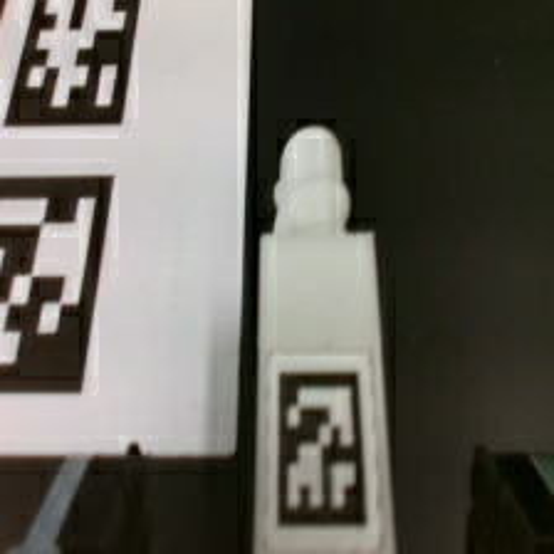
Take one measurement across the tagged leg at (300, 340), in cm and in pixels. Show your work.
Real size ~ 3.0 cm
Opposite edges: (258, 340), (379, 340)
Size in pixels = 379 - 258 = 121 px
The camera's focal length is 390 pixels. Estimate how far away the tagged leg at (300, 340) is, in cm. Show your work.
Depth = focal length * real size / size in pixels = 390 * 3.0 / 121 = 9.7 cm
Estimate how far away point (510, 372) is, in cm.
12.5
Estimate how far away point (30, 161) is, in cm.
14.9
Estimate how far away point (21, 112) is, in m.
0.156
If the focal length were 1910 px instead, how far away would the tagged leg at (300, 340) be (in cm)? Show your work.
Depth = focal length * real size / size in pixels = 1910 * 3.0 / 121 = 47.4 cm
